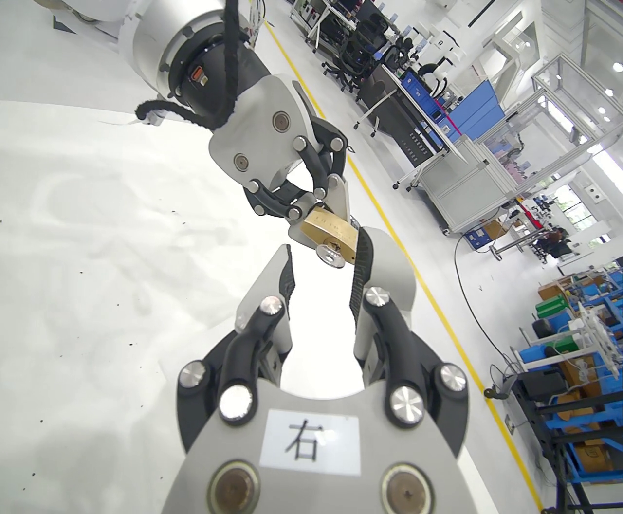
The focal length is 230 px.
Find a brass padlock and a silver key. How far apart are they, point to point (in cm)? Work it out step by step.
Brass padlock: at (330, 229), depth: about 15.1 cm
Silver key: at (333, 255), depth: about 15.6 cm
Difference in the image plane: about 1.7 cm
Depth difference = 15.6 - 15.1 = 0.5 cm
Distance = sqrt(difference in the image plane^2 + depth difference^2) = sqrt(1.7^2 + 0.5^2) = 1.8 cm
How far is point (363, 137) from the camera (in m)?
3.191
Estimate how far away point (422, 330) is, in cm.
167.2
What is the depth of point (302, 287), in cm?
38.7
